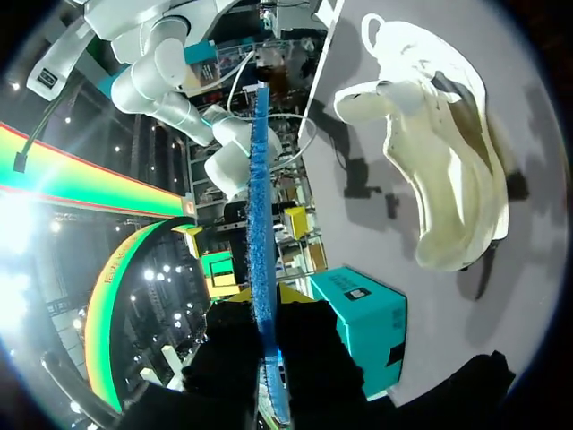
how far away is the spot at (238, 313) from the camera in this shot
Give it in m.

Measured from the camera, the spot at (238, 313) is 0.08 meters away.

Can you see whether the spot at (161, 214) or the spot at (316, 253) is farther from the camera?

Ranking the spot at (161, 214) and the spot at (316, 253) by depth, the farther comes out as the spot at (161, 214).

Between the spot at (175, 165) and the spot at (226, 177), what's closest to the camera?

Between the spot at (175, 165) and the spot at (226, 177), the one more in the foreground is the spot at (226, 177).

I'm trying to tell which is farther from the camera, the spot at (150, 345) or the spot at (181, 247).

Out of the spot at (150, 345) and the spot at (181, 247), the one further from the camera is the spot at (181, 247).

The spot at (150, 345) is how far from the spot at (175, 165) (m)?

The actual distance between the spot at (175, 165) and the spot at (150, 345) is close to 6.40 meters.

